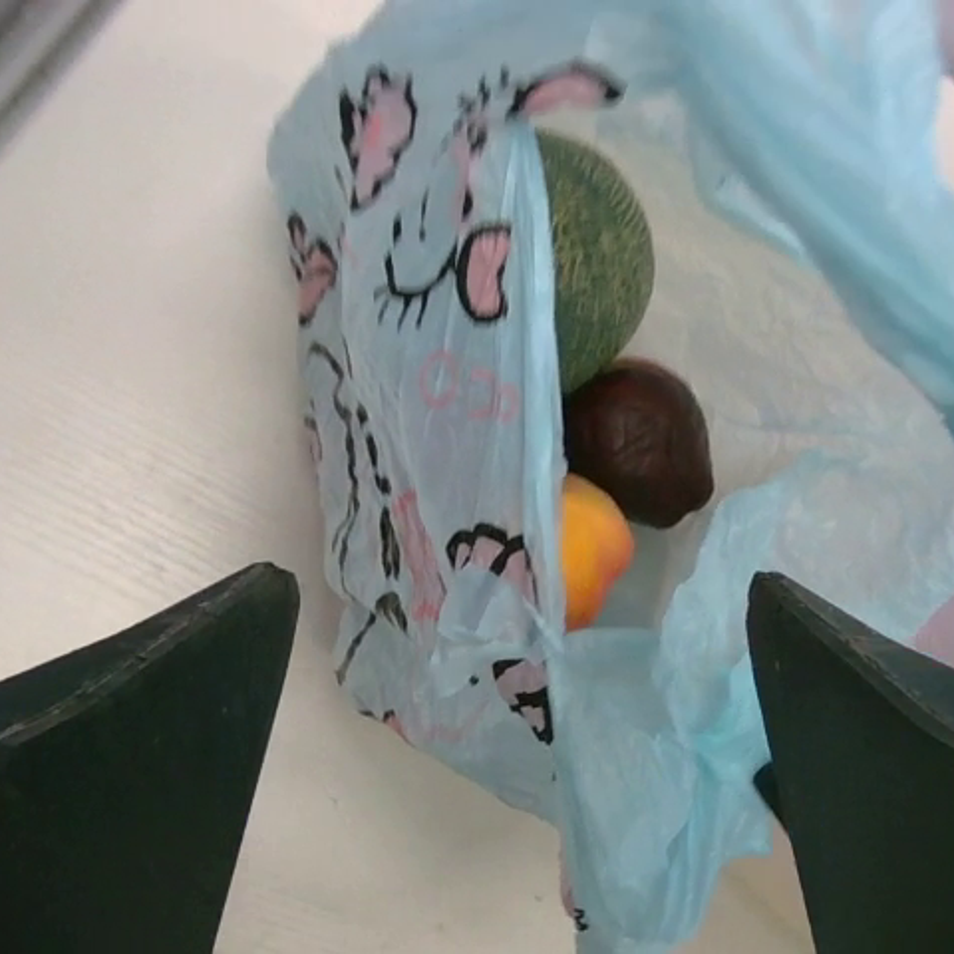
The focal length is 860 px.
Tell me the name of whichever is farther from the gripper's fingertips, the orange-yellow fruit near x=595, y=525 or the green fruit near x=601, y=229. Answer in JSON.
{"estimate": "green fruit"}

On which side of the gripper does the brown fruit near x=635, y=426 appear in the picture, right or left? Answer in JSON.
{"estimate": "right"}

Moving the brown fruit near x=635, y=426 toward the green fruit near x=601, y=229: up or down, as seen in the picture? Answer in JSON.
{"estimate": "up"}

